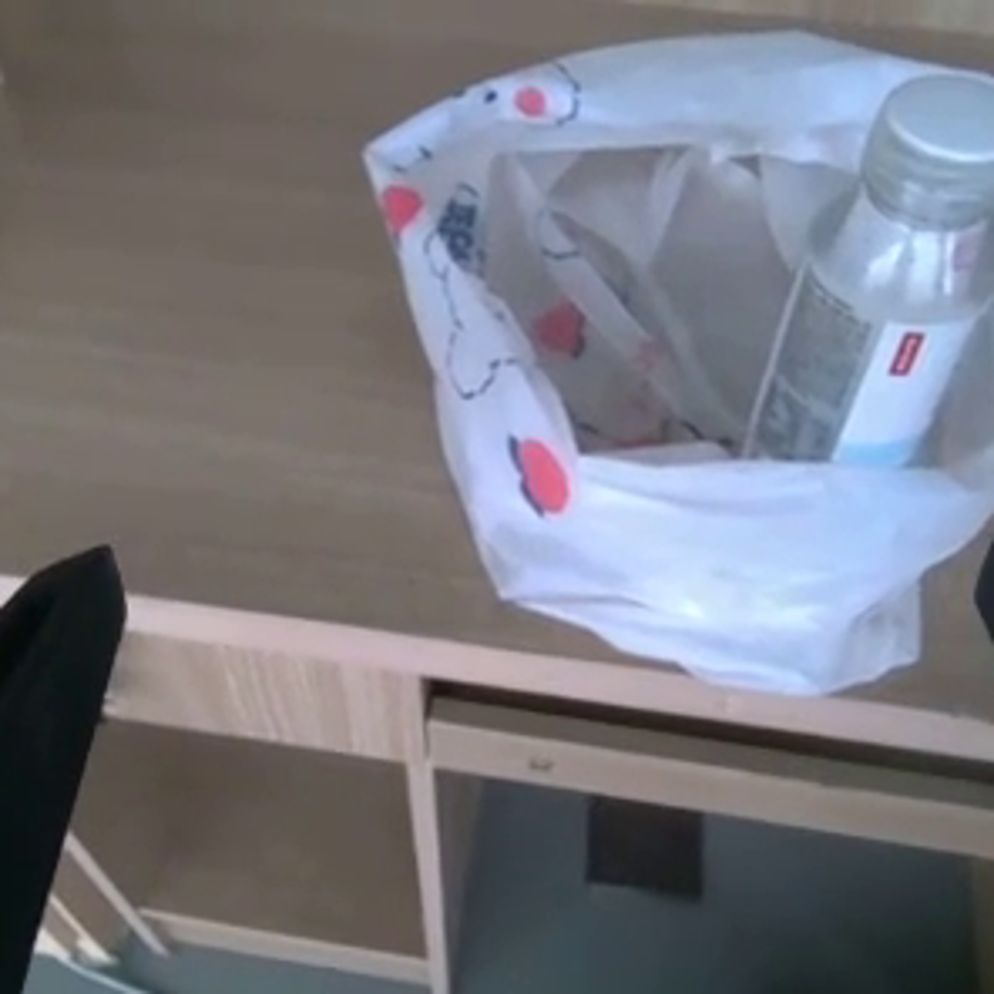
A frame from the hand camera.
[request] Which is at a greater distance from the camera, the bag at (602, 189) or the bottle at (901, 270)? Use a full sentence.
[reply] As for the bag at (602, 189) and the bottle at (901, 270), the farther away is the bag.
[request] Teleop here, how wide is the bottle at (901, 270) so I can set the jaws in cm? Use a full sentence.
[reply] The true width of the bottle at (901, 270) is 5.3 cm.
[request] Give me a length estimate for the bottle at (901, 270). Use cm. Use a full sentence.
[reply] The span of the bottle at (901, 270) along its longest direction is 11.3 cm.
